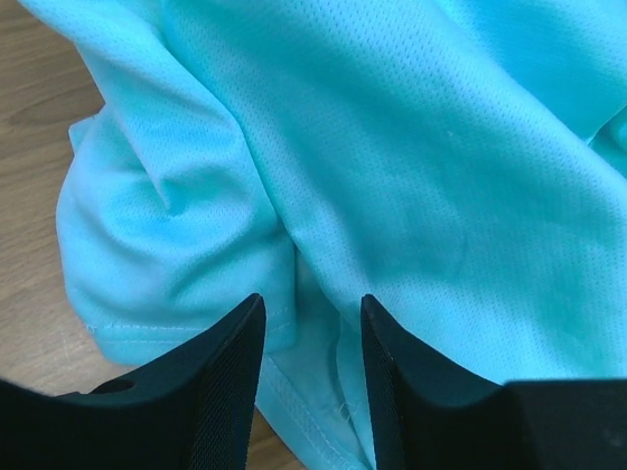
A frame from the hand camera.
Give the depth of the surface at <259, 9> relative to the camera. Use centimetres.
About 11.1 cm.
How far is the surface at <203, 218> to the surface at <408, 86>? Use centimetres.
About 7.5 cm.
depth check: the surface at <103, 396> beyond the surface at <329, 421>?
No.
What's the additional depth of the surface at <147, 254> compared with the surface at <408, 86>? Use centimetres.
About 3.1 cm.
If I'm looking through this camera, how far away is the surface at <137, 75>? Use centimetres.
About 12.4 cm.
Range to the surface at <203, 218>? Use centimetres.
About 14.4 cm.
